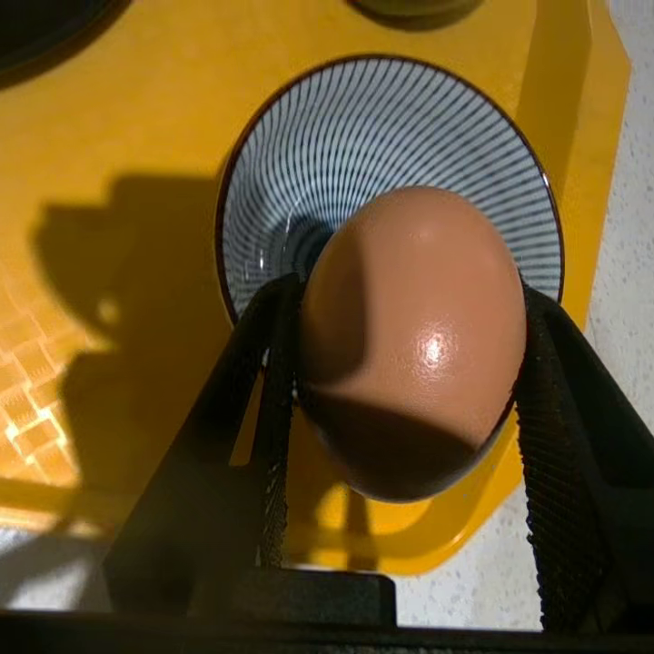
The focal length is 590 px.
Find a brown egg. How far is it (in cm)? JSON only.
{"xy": [413, 301], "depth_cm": 10.1}
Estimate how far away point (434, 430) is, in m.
0.104
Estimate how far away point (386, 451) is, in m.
0.107
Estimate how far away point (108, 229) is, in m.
0.195
